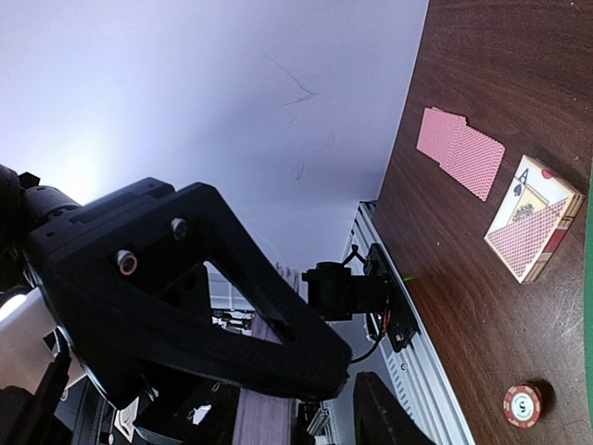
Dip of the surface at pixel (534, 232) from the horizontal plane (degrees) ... 1°
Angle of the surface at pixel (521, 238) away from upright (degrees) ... 89°
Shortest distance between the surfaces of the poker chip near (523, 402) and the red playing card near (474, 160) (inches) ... 7in
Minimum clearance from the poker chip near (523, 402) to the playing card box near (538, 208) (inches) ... 3in
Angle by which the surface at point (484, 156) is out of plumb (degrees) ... 90°
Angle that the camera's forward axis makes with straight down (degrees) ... 80°
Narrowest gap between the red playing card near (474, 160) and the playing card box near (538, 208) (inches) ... 2in
